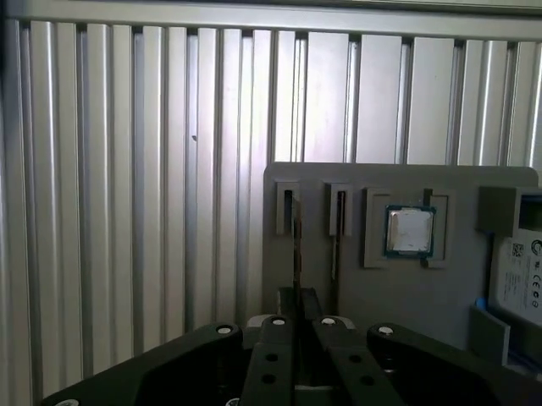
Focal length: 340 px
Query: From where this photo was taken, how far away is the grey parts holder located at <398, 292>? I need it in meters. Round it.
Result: The depth is 0.25m.
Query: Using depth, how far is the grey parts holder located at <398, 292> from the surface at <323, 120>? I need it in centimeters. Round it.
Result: 14cm or so.
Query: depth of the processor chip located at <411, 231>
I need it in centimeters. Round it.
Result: I'd say 24cm.
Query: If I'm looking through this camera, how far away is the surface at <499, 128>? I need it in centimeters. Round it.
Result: About 25cm.
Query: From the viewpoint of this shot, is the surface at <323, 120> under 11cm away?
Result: No.
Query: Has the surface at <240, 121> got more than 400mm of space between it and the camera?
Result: No.
